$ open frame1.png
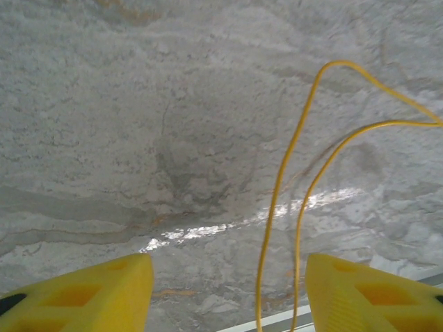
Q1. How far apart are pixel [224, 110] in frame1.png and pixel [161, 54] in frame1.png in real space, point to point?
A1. around 0.038m

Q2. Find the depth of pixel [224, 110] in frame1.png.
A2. around 0.132m

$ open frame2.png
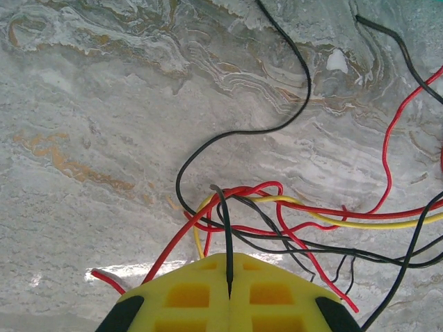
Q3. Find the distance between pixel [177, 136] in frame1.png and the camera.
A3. around 0.131m

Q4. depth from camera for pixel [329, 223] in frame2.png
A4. around 0.234m

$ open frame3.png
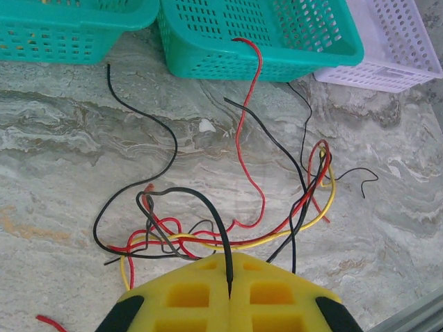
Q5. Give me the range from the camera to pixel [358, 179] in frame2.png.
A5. around 0.239m

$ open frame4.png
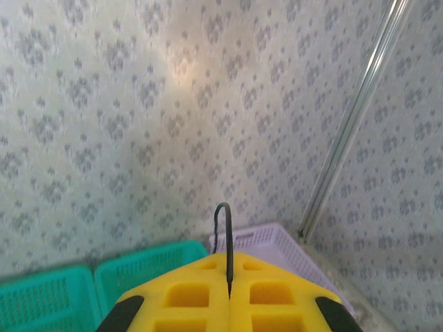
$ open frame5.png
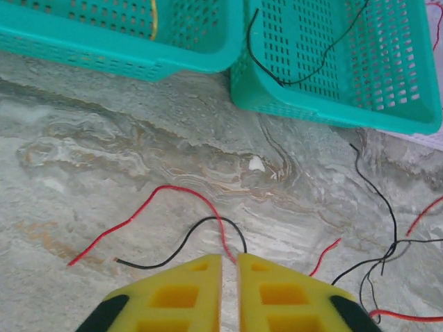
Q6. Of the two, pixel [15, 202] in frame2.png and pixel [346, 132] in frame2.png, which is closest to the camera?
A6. pixel [15, 202] in frame2.png

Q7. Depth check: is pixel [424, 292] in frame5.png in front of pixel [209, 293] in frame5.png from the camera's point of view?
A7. nope

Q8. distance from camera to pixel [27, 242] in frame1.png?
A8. around 0.131m

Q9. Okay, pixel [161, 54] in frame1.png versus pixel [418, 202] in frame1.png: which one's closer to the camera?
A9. pixel [161, 54] in frame1.png

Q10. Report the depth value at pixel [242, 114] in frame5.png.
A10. around 0.319m

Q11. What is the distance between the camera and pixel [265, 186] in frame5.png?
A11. around 0.315m

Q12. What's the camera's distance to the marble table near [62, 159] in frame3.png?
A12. around 0.253m

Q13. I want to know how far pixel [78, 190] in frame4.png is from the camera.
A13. around 0.545m

